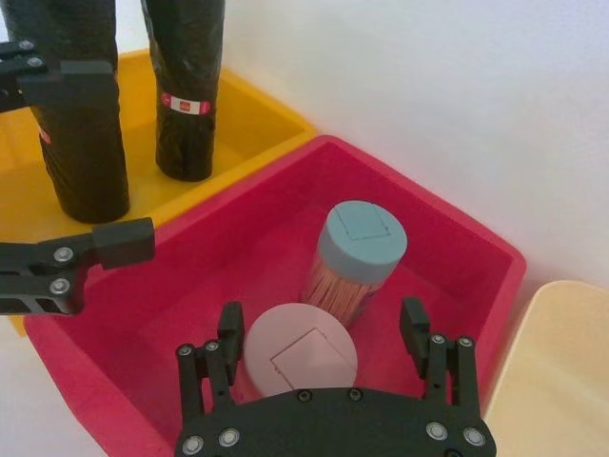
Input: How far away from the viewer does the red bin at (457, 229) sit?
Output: 26.3 centimeters
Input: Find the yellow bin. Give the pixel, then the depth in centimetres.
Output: (255, 104), 31.5 centimeters
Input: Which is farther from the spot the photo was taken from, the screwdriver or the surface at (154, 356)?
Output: I can't answer that: there isn't a screwdriver in the photo.
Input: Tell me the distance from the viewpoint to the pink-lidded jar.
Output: 15.4 centimeters
